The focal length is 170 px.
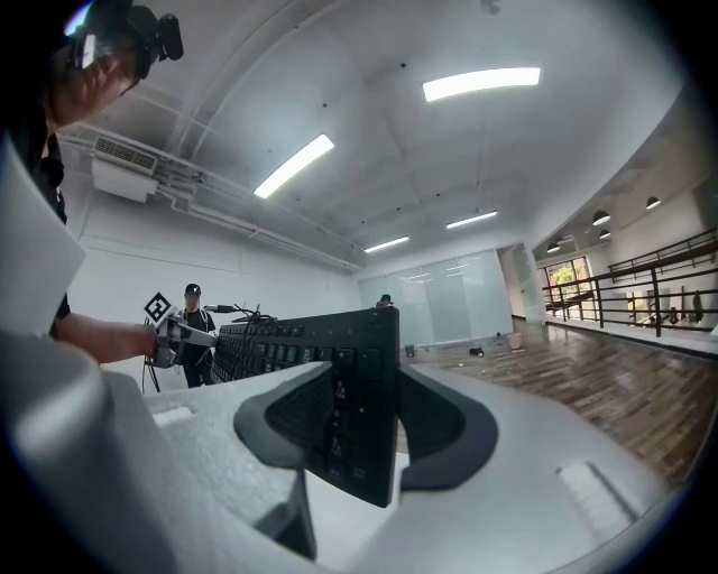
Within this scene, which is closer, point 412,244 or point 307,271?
point 307,271

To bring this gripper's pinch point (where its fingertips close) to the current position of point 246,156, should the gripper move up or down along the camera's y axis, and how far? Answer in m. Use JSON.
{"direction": "up", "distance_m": 1.986}

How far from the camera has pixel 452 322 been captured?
4.295 meters

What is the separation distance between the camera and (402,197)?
3.694 meters

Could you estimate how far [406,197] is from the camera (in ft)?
12.194

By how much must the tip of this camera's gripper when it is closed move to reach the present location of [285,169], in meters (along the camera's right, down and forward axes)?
(-0.863, -1.311, 1.419)

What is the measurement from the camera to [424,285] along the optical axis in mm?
4770

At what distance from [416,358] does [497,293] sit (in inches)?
108.88

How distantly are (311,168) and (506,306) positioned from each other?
543.7 centimetres

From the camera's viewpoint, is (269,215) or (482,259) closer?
(269,215)

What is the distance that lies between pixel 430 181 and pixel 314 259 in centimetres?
333.5

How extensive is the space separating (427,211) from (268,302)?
13.679 ft

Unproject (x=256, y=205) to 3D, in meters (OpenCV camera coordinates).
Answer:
(-1.994, -1.465, 2.610)

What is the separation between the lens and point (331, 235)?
4461 millimetres

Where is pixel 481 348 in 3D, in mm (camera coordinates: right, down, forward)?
(2506, 1344, 3165)

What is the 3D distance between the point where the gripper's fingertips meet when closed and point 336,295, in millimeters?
4750

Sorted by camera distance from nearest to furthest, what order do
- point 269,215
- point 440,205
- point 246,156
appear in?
point 246,156 → point 269,215 → point 440,205

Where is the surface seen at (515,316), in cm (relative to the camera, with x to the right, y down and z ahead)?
(520.4, 106.4, 477.7)

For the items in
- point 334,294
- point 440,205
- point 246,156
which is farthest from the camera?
point 334,294

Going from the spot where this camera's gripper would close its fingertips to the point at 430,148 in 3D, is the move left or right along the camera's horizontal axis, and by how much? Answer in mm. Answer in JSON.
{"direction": "right", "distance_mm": 1115}

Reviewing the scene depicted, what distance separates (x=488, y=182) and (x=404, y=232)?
270.5 cm

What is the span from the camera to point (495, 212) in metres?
3.051

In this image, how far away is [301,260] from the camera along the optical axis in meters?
3.911

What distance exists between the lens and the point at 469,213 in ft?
13.989

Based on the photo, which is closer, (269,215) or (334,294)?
(269,215)

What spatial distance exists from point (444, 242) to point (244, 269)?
497.3 cm

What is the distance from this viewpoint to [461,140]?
7.098ft
